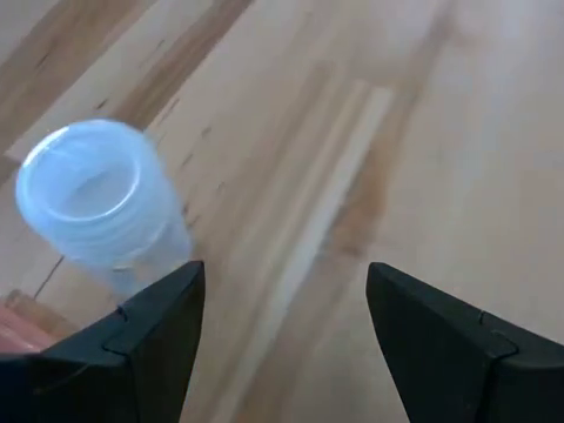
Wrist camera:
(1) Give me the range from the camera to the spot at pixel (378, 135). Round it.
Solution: Roughly 17 centimetres
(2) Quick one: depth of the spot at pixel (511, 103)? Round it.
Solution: Roughly 18 centimetres
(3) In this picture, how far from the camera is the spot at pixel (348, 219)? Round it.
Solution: Roughly 15 centimetres
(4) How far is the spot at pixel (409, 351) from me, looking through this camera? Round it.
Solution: Roughly 9 centimetres
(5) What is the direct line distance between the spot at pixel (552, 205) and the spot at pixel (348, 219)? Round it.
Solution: Roughly 8 centimetres
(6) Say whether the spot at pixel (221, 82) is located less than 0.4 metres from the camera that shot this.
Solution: Yep
